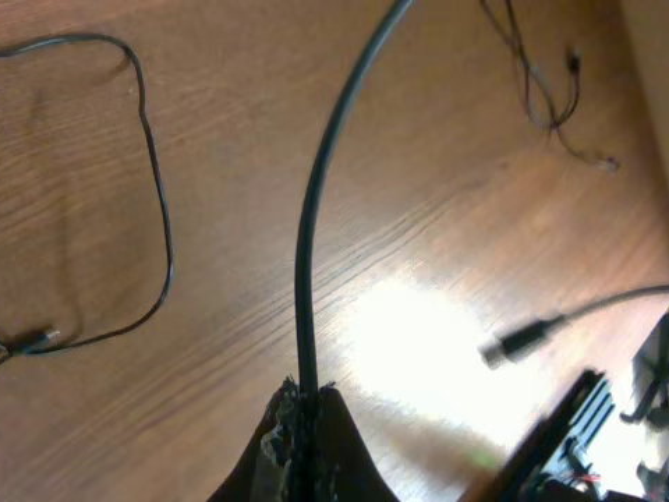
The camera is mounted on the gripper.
The depth of the surface at <464, 459> is 0.499 metres.
Along the optical axis, the surface at <586, 456> is offset behind the surface at <254, 315> by 0.201 metres.
Measured from the camera, the surface at <351, 236> is 0.423 metres away.
Measured point to point, the surface at <152, 374> and the surface at <254, 315> are 0.089 metres apart.
Of the two, the surface at <152, 374> and the surface at <574, 379>, the farther is the surface at <574, 379>.
